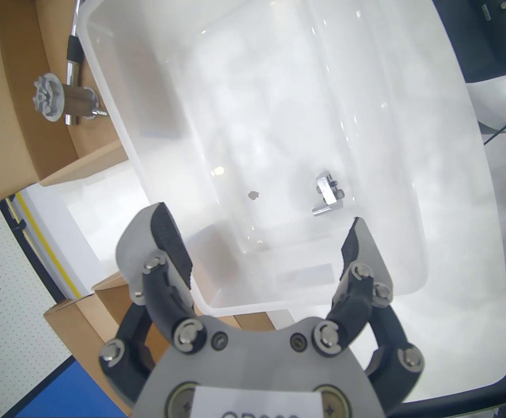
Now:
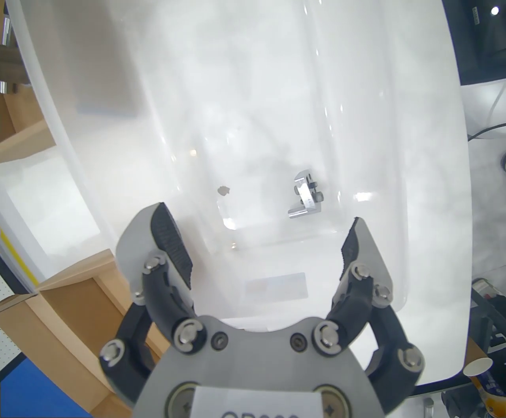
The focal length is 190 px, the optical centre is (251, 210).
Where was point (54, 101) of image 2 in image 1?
[125, 128]
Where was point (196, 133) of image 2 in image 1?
[228, 148]
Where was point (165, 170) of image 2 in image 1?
[203, 180]
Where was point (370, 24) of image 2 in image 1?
[373, 41]
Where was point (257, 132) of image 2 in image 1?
[281, 142]
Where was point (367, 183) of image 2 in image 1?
[385, 179]
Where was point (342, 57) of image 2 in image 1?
[350, 72]
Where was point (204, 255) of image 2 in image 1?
[237, 254]
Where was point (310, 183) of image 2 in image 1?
[330, 182]
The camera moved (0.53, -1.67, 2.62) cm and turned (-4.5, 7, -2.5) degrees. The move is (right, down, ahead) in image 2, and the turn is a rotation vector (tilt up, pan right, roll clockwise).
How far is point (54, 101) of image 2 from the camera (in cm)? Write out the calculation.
Same point in image 1: (125, 128)
Lens distortion: too large to triangulate
Estimated depth ≈ 11.4 cm
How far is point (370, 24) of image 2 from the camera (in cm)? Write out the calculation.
Same point in image 1: (373, 41)
Lens distortion: too large to triangulate
Estimated depth ≈ 14.3 cm
